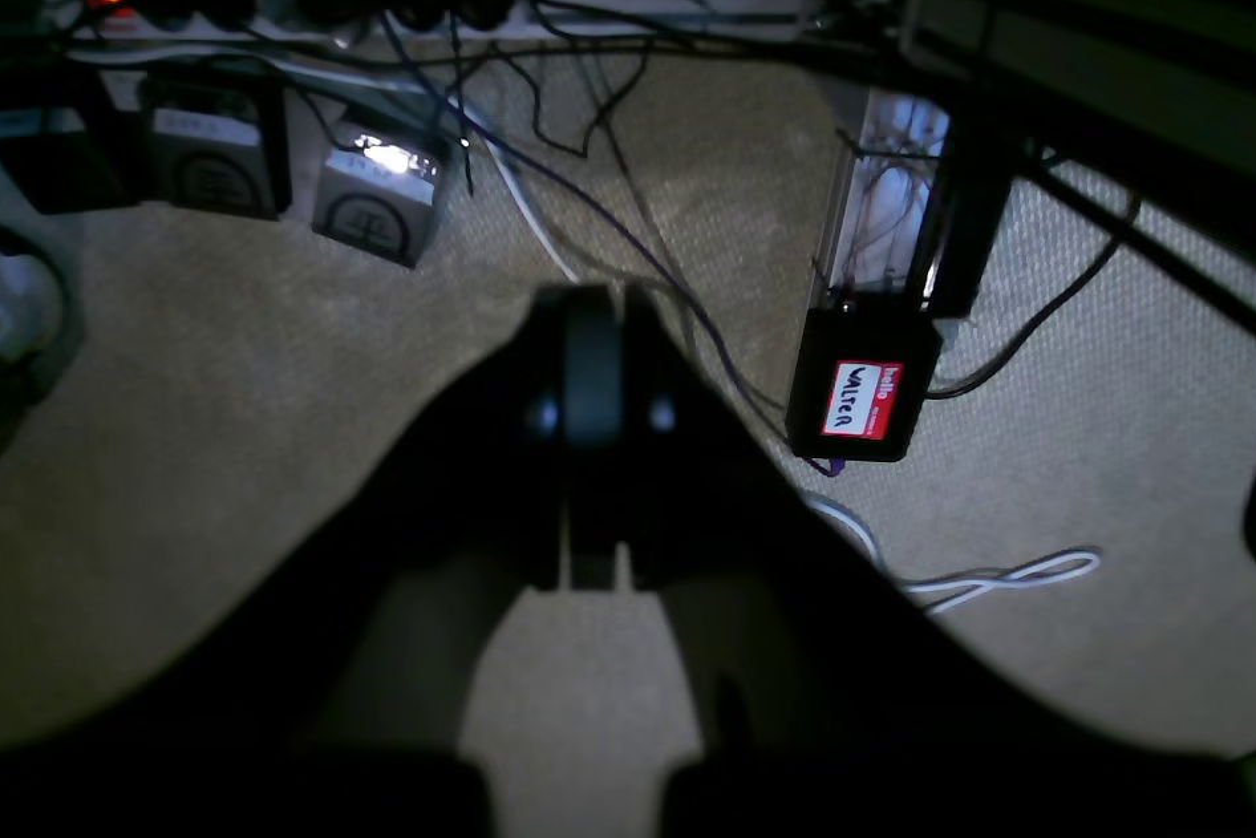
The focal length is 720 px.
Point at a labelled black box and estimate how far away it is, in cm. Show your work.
Pixel: (862, 399)
Edge pixels: (795, 371), (924, 397)
Span in pixels = sqrt((924 - 795)^2 + (397 - 371)^2) = 132 px
Actual span: about 10.5 cm
Depth = focal length * actual span / span in pixels = 720 * 10.5 / 132 = 57.3 cm
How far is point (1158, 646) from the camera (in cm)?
79.6
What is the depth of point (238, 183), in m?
0.60
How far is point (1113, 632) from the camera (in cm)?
79.8
